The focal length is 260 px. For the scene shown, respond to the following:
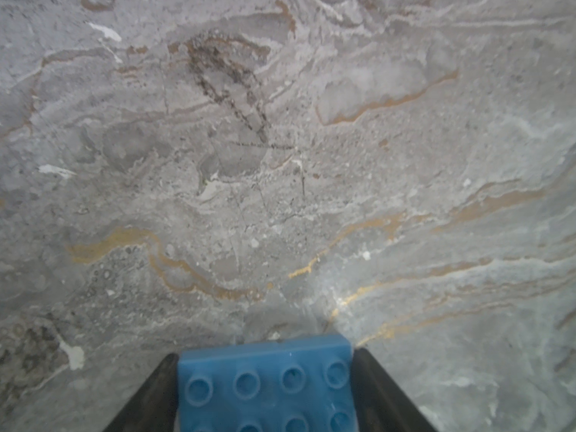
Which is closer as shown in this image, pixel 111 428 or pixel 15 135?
pixel 111 428

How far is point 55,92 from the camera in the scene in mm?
92

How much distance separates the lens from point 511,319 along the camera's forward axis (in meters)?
0.122

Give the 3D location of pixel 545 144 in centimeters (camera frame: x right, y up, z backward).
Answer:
(11.8, 3.1, -13.0)

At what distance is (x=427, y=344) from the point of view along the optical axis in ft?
0.376

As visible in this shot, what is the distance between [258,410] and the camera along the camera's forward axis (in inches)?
3.44

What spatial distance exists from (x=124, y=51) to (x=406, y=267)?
0.142 m

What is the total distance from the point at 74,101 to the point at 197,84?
47 millimetres

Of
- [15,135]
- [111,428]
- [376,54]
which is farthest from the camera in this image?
[376,54]

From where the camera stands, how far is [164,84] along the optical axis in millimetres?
99

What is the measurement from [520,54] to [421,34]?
1.95 inches

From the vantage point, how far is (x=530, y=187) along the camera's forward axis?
12.7 centimetres

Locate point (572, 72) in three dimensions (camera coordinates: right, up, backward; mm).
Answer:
(133, 63, -134)

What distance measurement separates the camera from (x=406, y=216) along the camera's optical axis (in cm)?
11.6

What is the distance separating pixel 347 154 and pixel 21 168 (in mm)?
127

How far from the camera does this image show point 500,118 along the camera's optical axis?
0.126 meters

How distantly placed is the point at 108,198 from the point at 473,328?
0.160m

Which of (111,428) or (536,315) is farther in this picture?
(536,315)

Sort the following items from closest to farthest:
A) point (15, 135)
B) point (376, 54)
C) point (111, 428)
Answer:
1. point (111, 428)
2. point (15, 135)
3. point (376, 54)

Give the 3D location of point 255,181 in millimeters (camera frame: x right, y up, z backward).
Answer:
(-14, 13, -104)

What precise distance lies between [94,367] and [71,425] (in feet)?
0.068

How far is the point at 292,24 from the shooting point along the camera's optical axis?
0.361ft

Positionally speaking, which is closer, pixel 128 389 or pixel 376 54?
pixel 128 389
